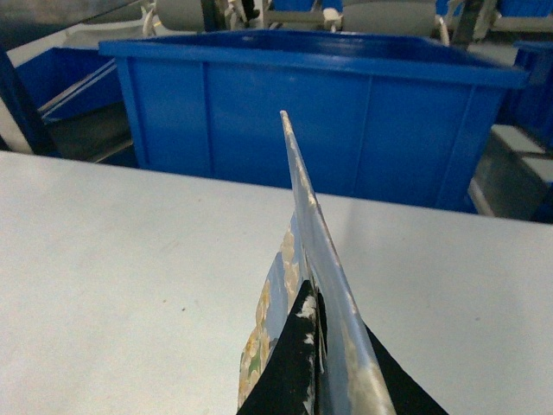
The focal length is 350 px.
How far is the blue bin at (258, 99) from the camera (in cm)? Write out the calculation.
True size ≈ 43.3 cm
Edges: (120, 81), (489, 131)
Size in the image = sqrt((489 - 120)^2 + (131 - 81)^2) = 372 px
Distance = focal length * true size / size in the image = 350 * 43.3 / 372 = 40.7 cm
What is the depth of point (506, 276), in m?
0.289
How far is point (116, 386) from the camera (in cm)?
22.2
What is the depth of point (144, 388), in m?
0.221
